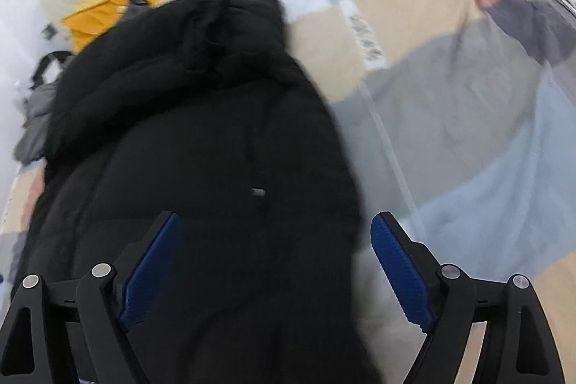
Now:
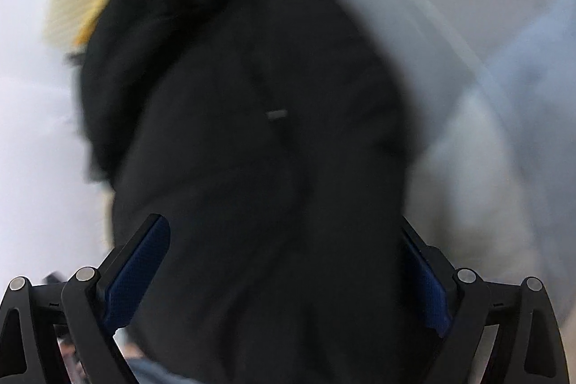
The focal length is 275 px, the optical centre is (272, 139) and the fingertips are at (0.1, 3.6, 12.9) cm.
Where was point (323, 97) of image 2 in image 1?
[306, 195]
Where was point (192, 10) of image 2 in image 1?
[211, 74]
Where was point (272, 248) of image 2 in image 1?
[243, 289]
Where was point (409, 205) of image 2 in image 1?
[351, 282]
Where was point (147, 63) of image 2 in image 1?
[152, 96]
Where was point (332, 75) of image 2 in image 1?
[319, 183]
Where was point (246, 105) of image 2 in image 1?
[237, 174]
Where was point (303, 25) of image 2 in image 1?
[309, 140]
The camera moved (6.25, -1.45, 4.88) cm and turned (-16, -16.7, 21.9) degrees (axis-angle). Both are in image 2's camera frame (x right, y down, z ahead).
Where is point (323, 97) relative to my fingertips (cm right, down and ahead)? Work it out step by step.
In image 1: (306, 195)
Lens distortion: small
With the camera's turn undone = (306, 195) rotated by (16, 16.7, -21.9) degrees = (396, 86)
Parallax in x = 396 − 323 = 73 px
Pixels from centre = 396 − 272 = 124 px
Depth = (focal length × move right − pixels from centre × move ahead) / parallax = (275 × 6.25 − 124 × 4.88) / 73 = (1718.75 − 605.12) / 73 = 1113.63 / 73 = 15.3 cm
Right of the camera = (x − centre x) × depth / focal length = (323 − 272) × 15.3 / 275 = 2.8 cm
Down from the camera = (y − centre y) × depth / focal length = (97 − 139) × 15.3 / 275 = -2.3 cm
From the fingertips = (right, down, depth) − fingertips = (2.8, -2.3, 15.3) − (0.1, 3.6, 12.9) = (2.7, -5.9, 2.4) cm
Between the fingers? no
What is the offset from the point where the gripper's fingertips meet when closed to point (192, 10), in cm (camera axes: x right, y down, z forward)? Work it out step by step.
In image 1: (211, 74)
Lens distortion: too large to triangulate
Estimated depth ≈ 26.0 cm
Right of the camera ≈ -8.5 cm
Down from the camera ≈ -13.7 cm
From the fingertips = (right, down, depth) − fingertips = (-8.5, -13.7, 26.0) − (0.1, 3.6, 12.9) = (-8.6, -17.3, 13.1) cm
Between the fingers? no
